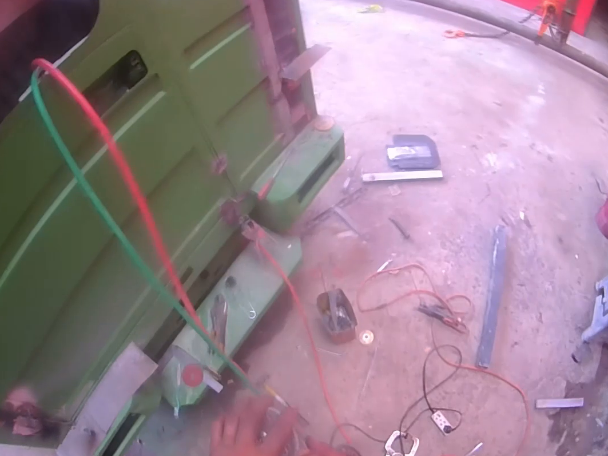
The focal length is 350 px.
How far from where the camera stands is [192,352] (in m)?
1.126

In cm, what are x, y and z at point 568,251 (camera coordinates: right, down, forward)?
(138.6, 10.8, 144.8)

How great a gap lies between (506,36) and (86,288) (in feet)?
11.129

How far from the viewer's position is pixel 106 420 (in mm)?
756

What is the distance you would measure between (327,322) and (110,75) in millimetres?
1153

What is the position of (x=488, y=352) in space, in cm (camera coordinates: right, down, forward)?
(79.7, 53.3, 129.1)

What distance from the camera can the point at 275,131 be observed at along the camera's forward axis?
1052 mm

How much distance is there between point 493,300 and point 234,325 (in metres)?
1.135

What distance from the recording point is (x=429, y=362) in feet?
4.391

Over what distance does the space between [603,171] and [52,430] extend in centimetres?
302.5

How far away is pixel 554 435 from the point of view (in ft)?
3.393

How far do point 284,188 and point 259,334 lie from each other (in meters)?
0.731

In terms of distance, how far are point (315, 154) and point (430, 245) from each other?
2.542 ft

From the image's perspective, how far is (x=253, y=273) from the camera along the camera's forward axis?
1.268 metres

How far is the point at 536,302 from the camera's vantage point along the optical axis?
4.474 feet

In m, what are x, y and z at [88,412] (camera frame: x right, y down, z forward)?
(-0.634, 0.527, 0.771)

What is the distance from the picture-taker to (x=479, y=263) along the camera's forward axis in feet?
4.983

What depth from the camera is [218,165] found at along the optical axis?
0.925 metres
